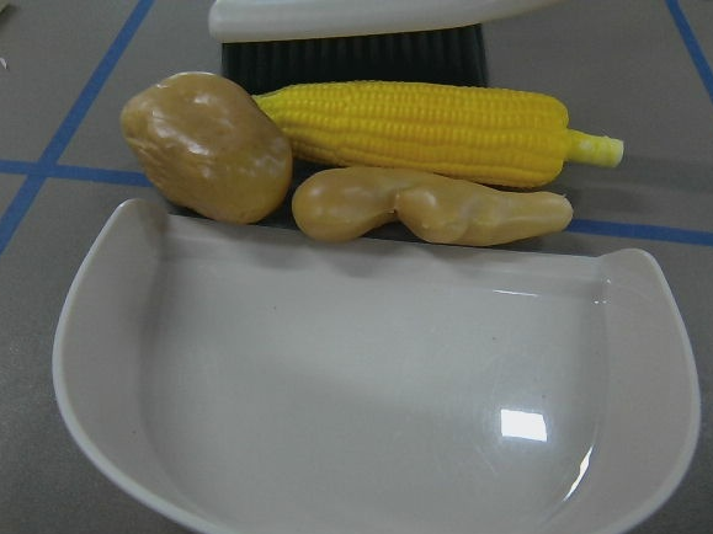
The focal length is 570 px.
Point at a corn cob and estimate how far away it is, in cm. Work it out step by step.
Location: (490, 135)
Edges: (432, 171), (443, 85)
Apparent size = √((443 − 432)² + (171 − 85)²) = 87 px
Actual size ≈ 4.1 cm
Depth = focal length × actual size ÷ apparent size = 570 × 4.1 ÷ 87 = 26.9 cm
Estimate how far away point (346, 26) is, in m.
0.274
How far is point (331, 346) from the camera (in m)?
0.249
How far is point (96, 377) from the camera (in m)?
0.210
